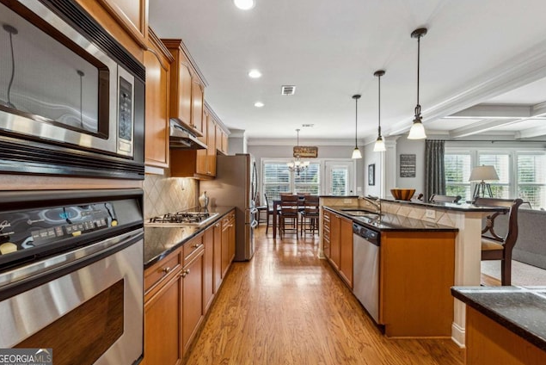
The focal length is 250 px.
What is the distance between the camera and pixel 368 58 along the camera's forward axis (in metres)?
2.65

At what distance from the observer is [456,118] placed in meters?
4.70

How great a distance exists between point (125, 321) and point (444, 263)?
226 cm

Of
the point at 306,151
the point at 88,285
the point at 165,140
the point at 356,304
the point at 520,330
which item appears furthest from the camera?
the point at 306,151

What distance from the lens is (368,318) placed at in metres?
2.35

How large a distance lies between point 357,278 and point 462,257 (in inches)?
36.7

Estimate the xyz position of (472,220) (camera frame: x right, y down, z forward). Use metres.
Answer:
(1.58, 0.30, 2.01)

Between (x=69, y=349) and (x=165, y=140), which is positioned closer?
(x=69, y=349)

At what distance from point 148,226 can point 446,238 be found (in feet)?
8.06

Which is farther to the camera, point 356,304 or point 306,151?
point 306,151

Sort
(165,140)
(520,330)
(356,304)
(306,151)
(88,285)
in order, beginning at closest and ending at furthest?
(520,330), (88,285), (165,140), (356,304), (306,151)

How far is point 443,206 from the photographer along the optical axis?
225 centimetres

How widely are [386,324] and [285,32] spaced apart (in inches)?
102

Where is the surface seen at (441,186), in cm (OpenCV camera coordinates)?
(437, 10, 656)

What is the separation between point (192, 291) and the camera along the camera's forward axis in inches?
71.5

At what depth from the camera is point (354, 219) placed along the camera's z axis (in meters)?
2.61

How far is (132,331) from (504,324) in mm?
1107

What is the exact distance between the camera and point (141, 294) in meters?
0.96

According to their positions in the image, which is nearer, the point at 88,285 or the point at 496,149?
the point at 88,285

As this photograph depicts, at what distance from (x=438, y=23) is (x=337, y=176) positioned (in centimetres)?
567

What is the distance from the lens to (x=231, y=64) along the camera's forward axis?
2.80 m

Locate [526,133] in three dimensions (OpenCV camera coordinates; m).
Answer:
(6.50, -1.27, 6.50)

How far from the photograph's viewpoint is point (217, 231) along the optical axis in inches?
106
